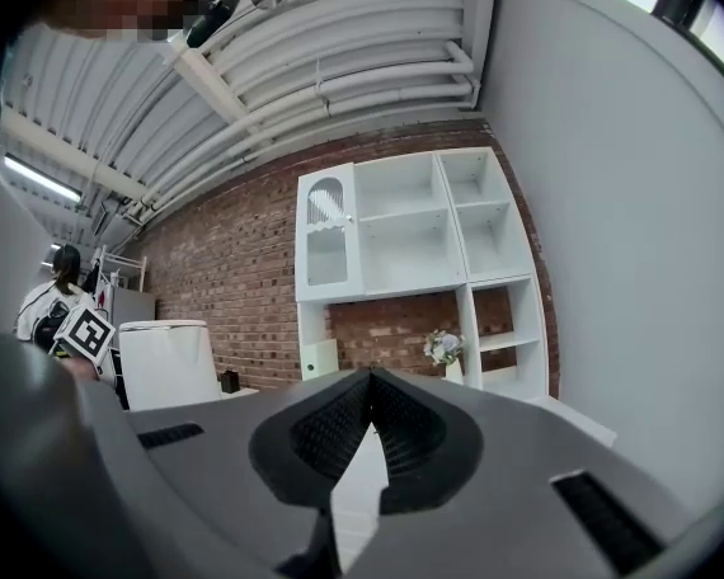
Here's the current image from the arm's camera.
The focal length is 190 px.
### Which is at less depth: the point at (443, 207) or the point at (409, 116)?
The point at (443, 207).

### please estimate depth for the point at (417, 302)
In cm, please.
About 101.7 cm.

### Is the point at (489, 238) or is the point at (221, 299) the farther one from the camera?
The point at (221, 299).

